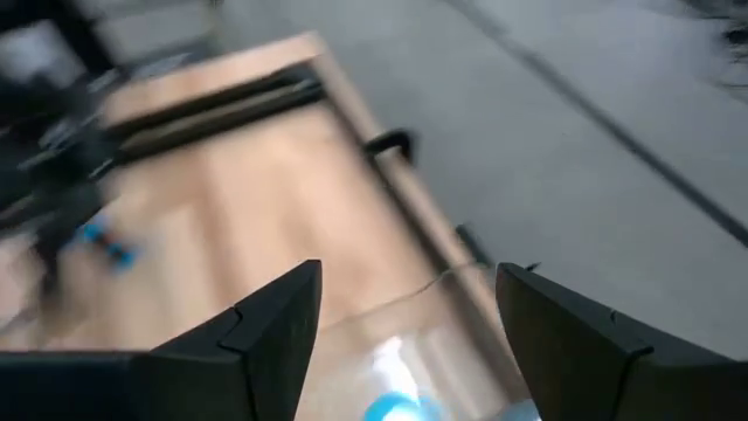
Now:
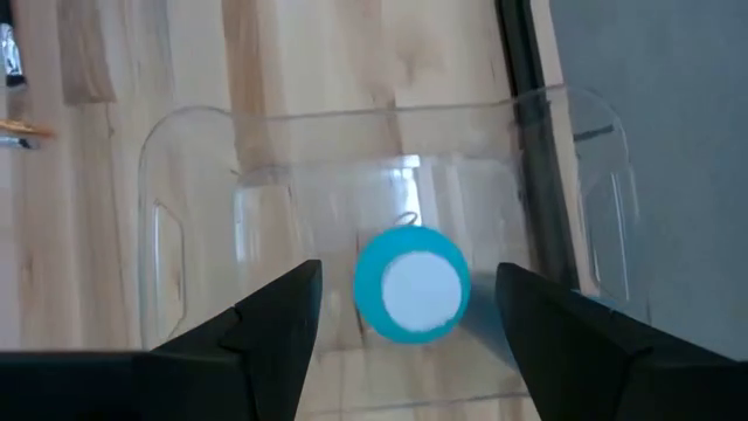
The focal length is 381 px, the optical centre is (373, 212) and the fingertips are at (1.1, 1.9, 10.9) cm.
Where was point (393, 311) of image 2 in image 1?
out of view
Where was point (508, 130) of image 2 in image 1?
[442, 300]
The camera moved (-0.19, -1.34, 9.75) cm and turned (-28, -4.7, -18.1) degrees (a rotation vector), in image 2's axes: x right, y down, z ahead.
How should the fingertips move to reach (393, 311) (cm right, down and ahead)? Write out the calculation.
Match in image 1: out of view, so can't triangulate
Estimated depth ≈ 13.7 cm
Right of the camera = (x − centre x) × depth ÷ focal length = (393 − 373) × 13.7 ÷ 381 = 0.7 cm
Down from the camera = (y − centre y) × depth ÷ focal length = (311 − 212) × 13.7 ÷ 381 = 3.6 cm
Offset = (right, down, depth) − fingertips = (0.7, 3.6, 13.7) − (1.1, 1.9, 10.9) = (-0.4, 1.7, 2.8) cm
Between the fingers? no
